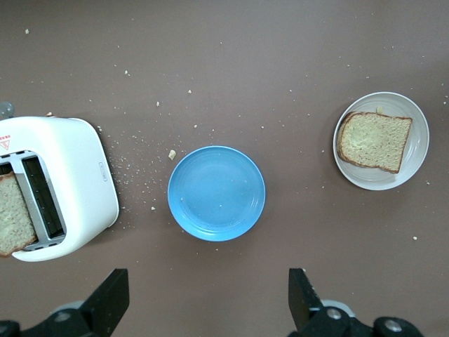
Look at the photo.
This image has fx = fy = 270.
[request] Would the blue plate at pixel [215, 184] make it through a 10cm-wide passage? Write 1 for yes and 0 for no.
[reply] 0
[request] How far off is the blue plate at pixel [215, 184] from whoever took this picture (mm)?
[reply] About 565mm.
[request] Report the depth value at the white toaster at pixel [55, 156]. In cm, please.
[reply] About 39.9cm.
